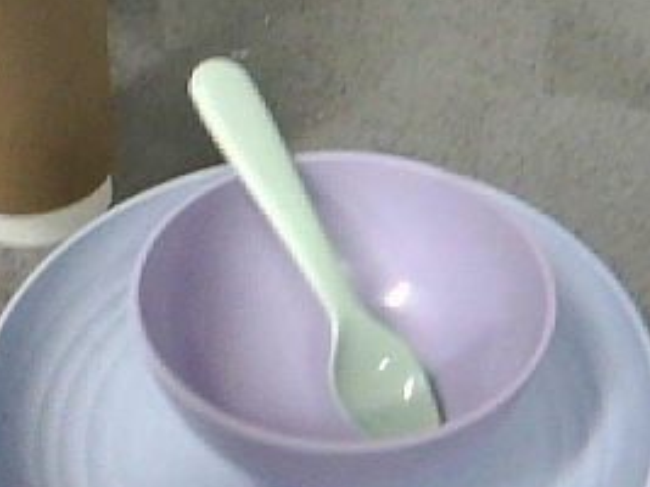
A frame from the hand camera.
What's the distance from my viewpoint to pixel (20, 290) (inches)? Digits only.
16.4
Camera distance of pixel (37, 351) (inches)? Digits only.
16.1
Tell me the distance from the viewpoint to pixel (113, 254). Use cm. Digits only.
44.1
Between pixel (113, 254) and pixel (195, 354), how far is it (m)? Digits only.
0.063
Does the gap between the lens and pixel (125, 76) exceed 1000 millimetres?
No
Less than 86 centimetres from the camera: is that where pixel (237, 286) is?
Yes
